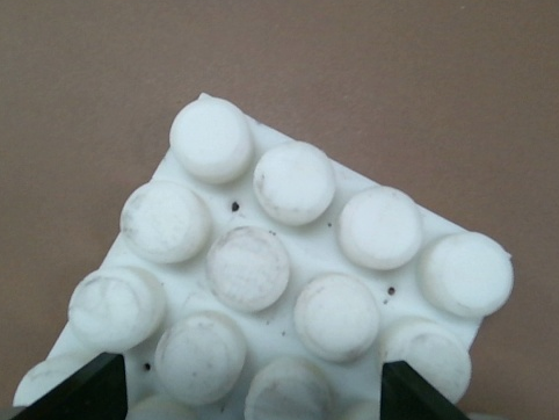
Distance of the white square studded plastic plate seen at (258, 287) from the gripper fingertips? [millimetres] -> Around 34 millimetres, I'd say.
